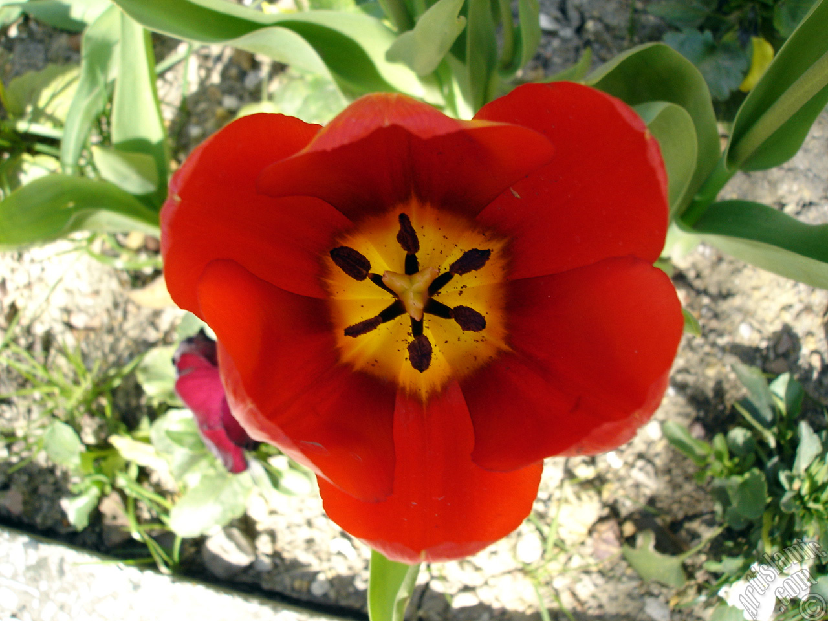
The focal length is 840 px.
range the red tulip petal seen at 405,158 to the yellow flower center seen at 417,296 - 2.9 cm
closer one (the stone seen at 228,552, the long green leaf seen at 140,103) - The long green leaf
closer one (the spot at pixel 594,20, the magenta petal seen at 210,402) - The magenta petal seen at 210,402
estimated depth of the yellow flower center seen at 417,296 - 17.7 cm
the red tulip petal seen at 405,158 z-depth - 16.7 cm
